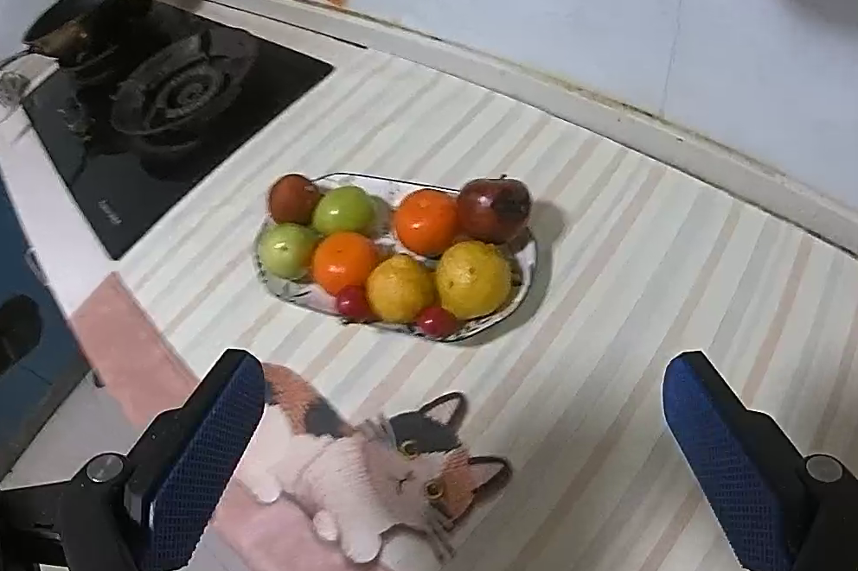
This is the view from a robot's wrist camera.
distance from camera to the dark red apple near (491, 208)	44.3 centimetres.
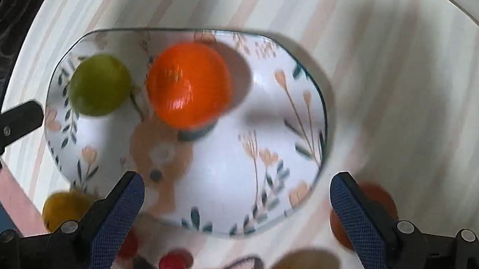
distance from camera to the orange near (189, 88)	16.4 centimetres.
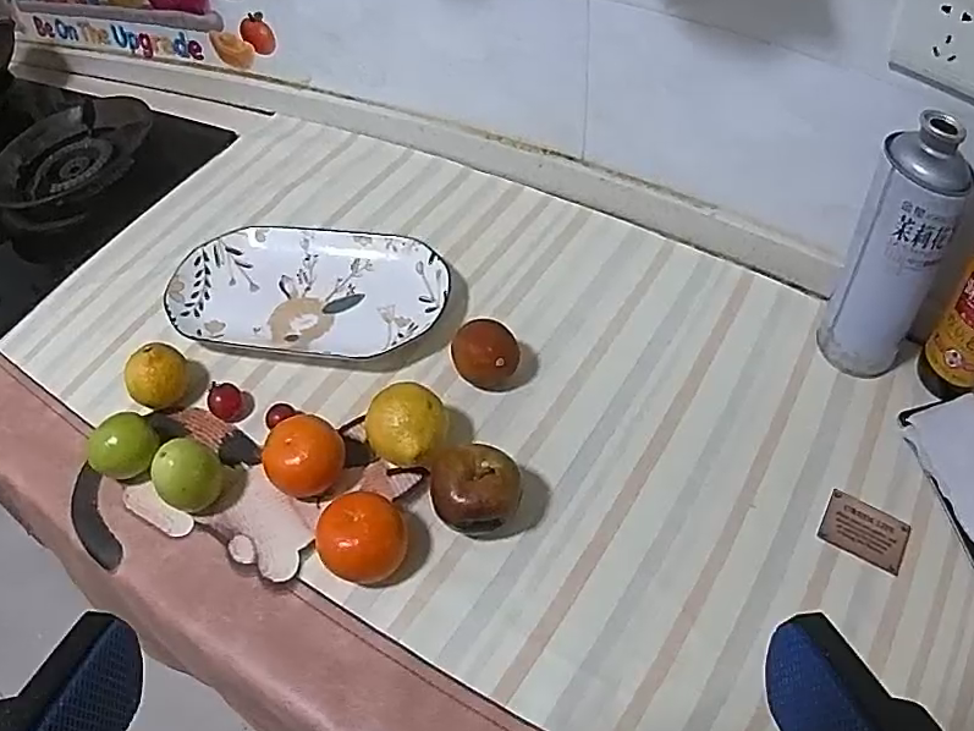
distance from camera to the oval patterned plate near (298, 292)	71.2 centimetres.
